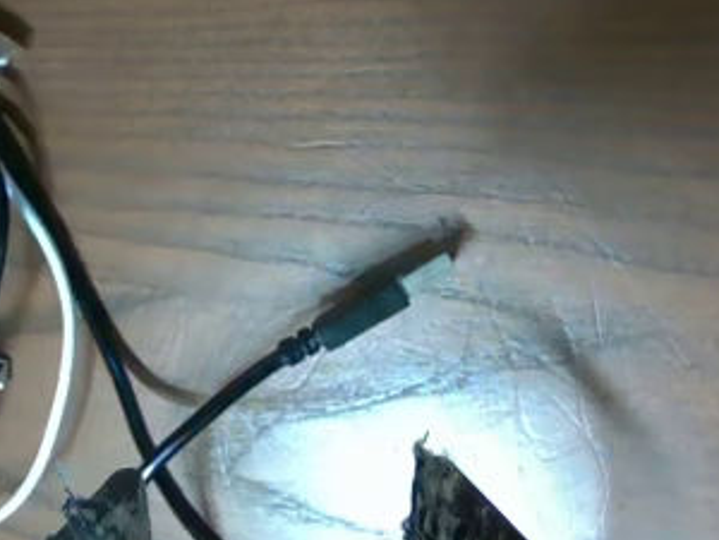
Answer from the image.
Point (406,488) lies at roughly 19.1 centimeters from the camera.
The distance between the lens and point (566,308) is 17.4 centimeters.
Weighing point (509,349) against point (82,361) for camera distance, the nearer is point (509,349).
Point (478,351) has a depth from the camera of 18.0 centimeters.
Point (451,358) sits 18.2 centimeters from the camera.
